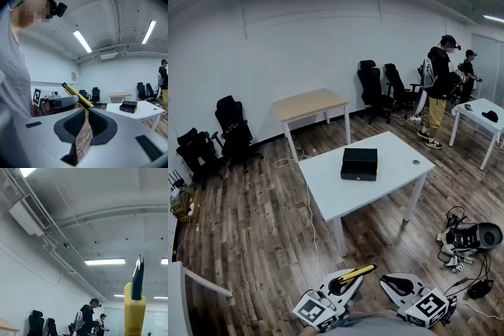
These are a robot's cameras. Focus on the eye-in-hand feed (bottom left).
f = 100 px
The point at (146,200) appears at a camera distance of 1.78m.
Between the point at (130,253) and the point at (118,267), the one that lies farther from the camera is the point at (118,267).
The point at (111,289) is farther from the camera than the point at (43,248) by 2.24m.
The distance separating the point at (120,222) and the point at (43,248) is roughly 2.31m.
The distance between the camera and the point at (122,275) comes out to 4.46m.
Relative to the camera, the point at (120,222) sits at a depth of 2.56m.
